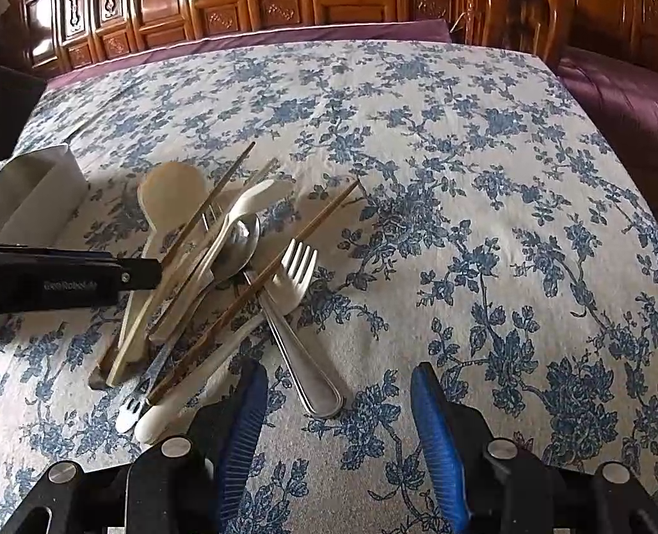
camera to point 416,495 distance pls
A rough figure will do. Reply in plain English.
The z-distance from the camera to point 416,495 is 0.15 meters.
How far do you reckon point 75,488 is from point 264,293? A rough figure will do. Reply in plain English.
Point 75,488 and point 264,293 are 0.18 meters apart.
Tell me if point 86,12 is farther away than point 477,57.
yes
